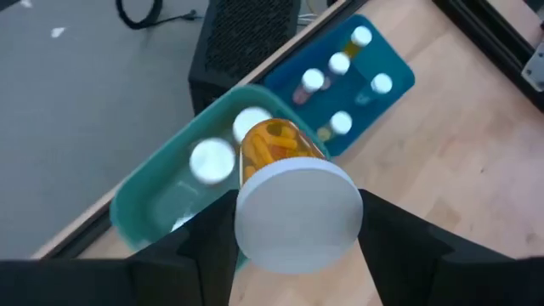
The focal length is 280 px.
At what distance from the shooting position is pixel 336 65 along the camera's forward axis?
34.9cm

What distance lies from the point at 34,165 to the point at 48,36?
1.777ft

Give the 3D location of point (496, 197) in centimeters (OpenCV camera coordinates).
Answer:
(36.2, 6.8, 44.2)

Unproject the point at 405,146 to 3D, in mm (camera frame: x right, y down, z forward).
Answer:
(204, -14, 424)

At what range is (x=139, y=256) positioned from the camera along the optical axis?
5.9cm

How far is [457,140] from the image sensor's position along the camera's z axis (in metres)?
0.448

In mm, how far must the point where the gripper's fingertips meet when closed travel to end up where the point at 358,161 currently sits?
313

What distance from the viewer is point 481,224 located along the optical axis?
0.426 meters

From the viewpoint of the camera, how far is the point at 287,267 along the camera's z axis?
0.323 ft

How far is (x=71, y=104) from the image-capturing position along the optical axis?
3.603ft

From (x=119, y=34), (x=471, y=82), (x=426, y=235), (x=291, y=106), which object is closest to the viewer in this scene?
(x=426, y=235)

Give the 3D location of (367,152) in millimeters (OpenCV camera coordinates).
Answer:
(138, -4, 407)

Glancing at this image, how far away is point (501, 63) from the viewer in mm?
493

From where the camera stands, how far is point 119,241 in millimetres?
312

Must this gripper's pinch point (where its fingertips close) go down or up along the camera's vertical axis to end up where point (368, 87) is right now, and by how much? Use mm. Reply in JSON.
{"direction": "up", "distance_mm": 114}

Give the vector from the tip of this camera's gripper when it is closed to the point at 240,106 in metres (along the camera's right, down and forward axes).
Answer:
(-0.049, -0.076, 0.209)

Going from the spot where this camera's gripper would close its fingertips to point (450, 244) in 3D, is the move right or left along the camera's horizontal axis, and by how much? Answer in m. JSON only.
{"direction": "right", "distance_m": 0.031}

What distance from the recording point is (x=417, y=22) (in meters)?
0.480

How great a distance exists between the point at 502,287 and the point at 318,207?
0.173 ft

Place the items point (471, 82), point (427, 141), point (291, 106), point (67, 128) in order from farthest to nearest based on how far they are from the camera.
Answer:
point (67, 128) > point (471, 82) > point (427, 141) > point (291, 106)

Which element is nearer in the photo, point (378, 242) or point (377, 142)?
point (378, 242)

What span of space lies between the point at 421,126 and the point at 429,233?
0.423 metres

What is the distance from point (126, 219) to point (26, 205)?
3.530 feet

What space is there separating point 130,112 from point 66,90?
0.851 feet

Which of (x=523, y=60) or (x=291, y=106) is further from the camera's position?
(x=523, y=60)

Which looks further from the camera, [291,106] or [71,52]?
[71,52]

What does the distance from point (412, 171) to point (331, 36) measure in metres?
0.234
